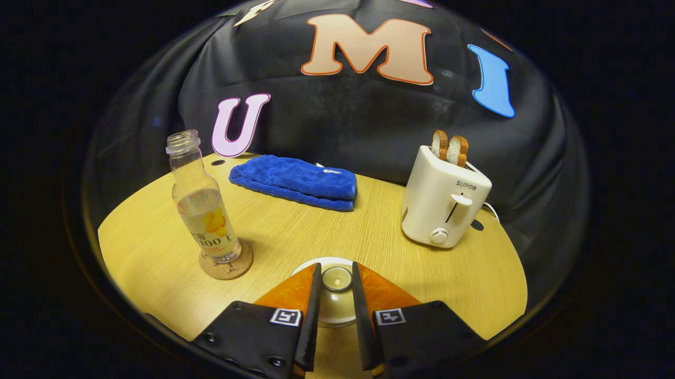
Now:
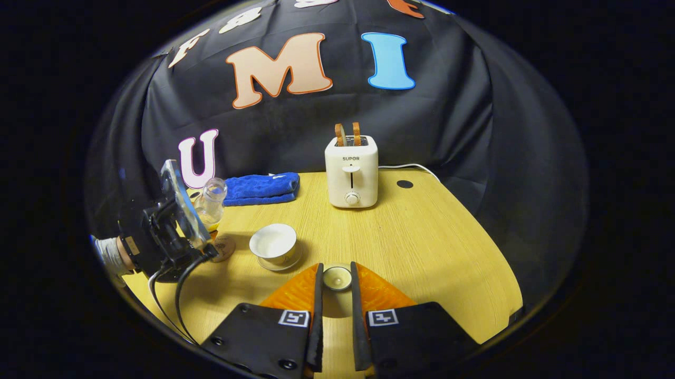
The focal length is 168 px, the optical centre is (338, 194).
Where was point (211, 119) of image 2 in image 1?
[267, 82]
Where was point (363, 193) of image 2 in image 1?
[454, 232]
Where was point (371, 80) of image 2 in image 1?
[476, 93]
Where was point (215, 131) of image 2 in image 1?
[266, 97]
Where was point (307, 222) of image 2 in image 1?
[370, 251]
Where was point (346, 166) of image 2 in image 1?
[457, 194]
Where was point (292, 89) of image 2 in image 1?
[383, 70]
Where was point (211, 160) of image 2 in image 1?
[250, 128]
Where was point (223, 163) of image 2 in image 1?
[265, 136]
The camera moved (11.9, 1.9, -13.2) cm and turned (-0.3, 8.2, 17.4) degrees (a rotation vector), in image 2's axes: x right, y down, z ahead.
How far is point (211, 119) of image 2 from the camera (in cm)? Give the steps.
Same point in image 1: (267, 82)
Lens distortion: too large to triangulate
Depth ≈ 50.0 cm
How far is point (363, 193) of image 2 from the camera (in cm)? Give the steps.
Same point in image 1: (454, 232)
Lens distortion: too large to triangulate
Depth ≈ 40.4 cm
